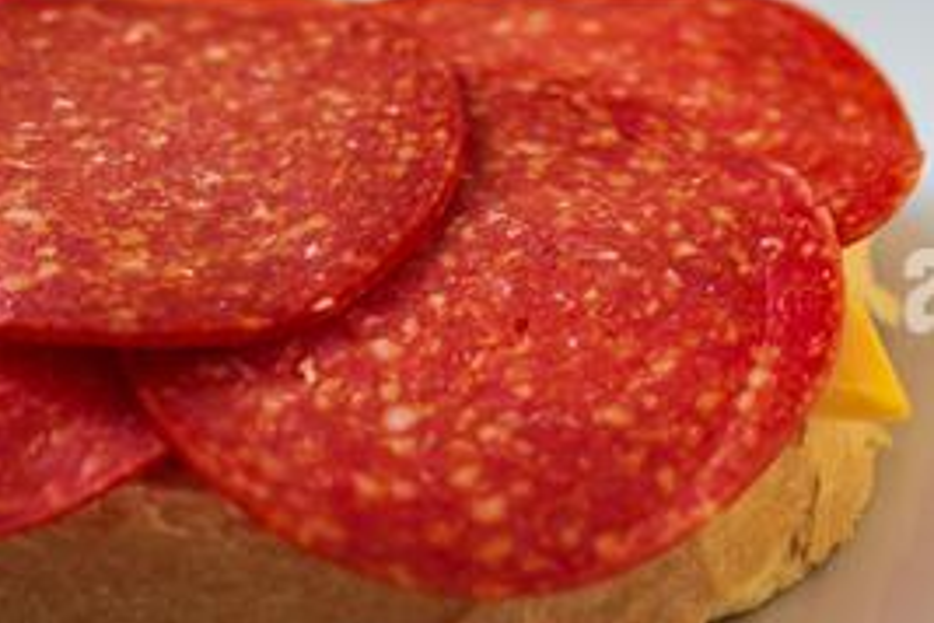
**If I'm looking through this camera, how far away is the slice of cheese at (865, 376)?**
34.3 centimetres

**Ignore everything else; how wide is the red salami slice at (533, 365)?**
7.0 centimetres

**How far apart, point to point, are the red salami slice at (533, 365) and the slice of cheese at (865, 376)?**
3.7 centimetres

